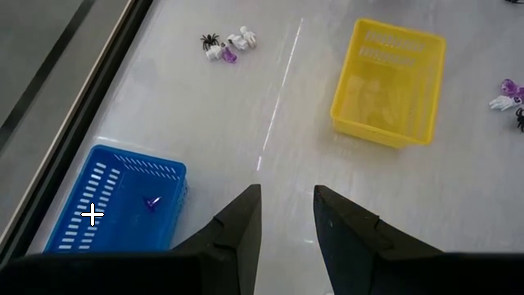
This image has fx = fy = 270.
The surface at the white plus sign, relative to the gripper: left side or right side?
left
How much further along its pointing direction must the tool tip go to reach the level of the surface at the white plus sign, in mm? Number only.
163
